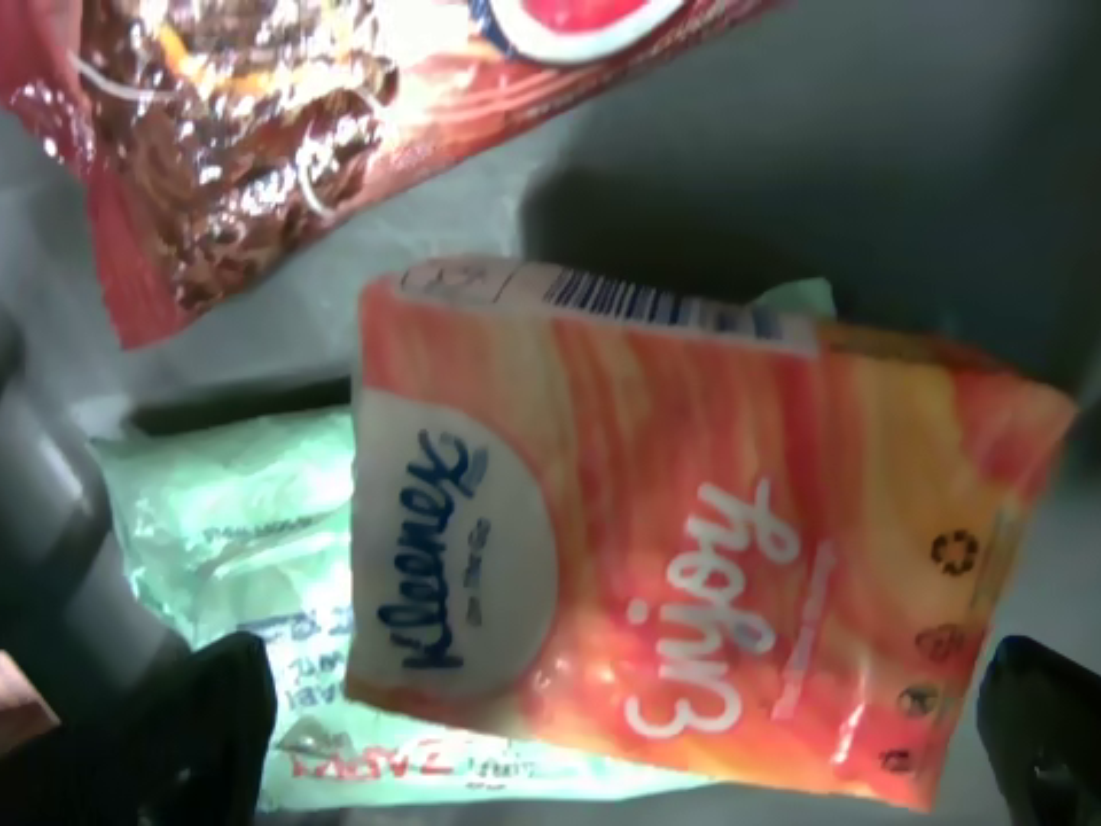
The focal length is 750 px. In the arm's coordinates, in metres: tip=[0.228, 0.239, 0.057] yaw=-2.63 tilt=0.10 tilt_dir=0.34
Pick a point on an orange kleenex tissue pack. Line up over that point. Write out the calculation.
Orange kleenex tissue pack: at (682, 528)
Spot straight below the gripper: (613, 677)
Offset right in the picture ≈ 0.008 m
Offset up in the picture ≈ 0.027 m
Picture right, in the arm's axes = (cos(yaw), sin(yaw)) = (cos(-2.63), sin(-2.63)) = (-0.872, -0.490)
Picture up, in the arm's axes = (-sin(yaw), cos(yaw)) = (0.490, -0.872)
Move = offset right * picture right + offset up * picture up = 0.008 * (-0.872, -0.490) + 0.027 * (0.490, -0.872) = (0.006, -0.027) m
New position = tip + move = (0.228, 0.239) + (0.006, -0.027) = (0.234, 0.212) m
Distance to move = sqrt(0.006^2 + (-0.027)^2) = 0.028 m
Lined up already (within 0.02 m)? 0.028 >= 0.02, so no
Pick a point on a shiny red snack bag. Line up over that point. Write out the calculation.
Shiny red snack bag: at (274, 138)
Spot straight below the gripper: (613, 677)
Offset right in the picture ≈ -0.046 m
Offset up in the picture ≈ 0.063 m
Picture right, in the arm's axes = (cos(yaw), sin(yaw)) = (cos(-2.63), sin(-2.63)) = (-0.872, -0.490)
Picture up, in the arm's axes = (-sin(yaw), cos(yaw)) = (0.490, -0.872)
Move = offset right * picture right + offset up * picture up = -0.046 * (-0.872, -0.490) + 0.063 * (0.490, -0.872) = (0.071, -0.032) m
New position = tip + move = (0.228, 0.239) + (0.071, -0.032) = (0.299, 0.207) m
Distance to move = sqrt(0.071^2 + (-0.032)^2) = 0.078 m
Lined up already (within 0.02 m)? 0.078 >= 0.02, so no
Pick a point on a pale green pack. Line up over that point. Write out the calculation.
Pale green pack: at (225, 551)
Spot straight below the gripper: (613, 677)
Offset right in the picture ≈ -0.067 m
Offset up in the picture ≈ -0.003 m
Picture right, in the arm's axes = (cos(yaw), sin(yaw)) = (cos(-2.63), sin(-2.63)) = (-0.872, -0.490)
Picture up, in the arm's axes = (-sin(yaw), cos(yaw)) = (0.490, -0.872)
Move = offset right * picture right + offset up * picture up = -0.067 * (-0.872, -0.490) + (-0.003) * (0.490, -0.872) = (0.057, 0.035) m
New position = tip + move = (0.228, 0.239) + (0.057, 0.035) = (0.285, 0.274) m
Distance to move = sqrt(0.057^2 + 0.035^2) = 0.067 m
Lined up already (within 0.02 m)? 0.067 >= 0.02, so no
